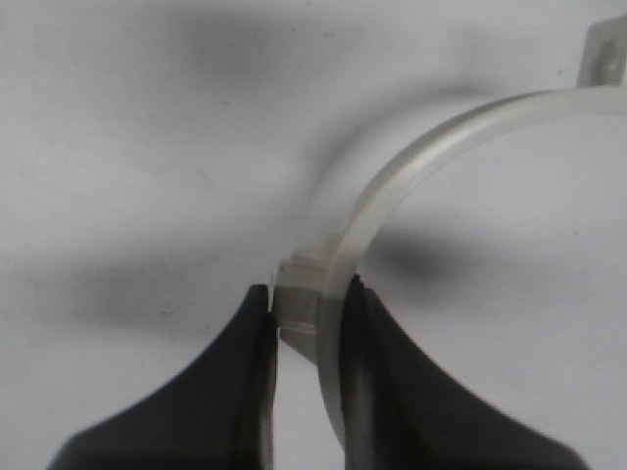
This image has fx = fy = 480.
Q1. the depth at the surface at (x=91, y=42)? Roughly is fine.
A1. About 14 cm.

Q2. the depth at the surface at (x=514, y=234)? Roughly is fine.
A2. About 18 cm.

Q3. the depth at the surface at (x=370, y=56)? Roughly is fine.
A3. About 15 cm.

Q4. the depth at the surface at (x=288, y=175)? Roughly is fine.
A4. About 16 cm.

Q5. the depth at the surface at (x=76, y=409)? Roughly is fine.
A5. About 16 cm.

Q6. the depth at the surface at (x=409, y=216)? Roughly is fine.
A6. About 17 cm.

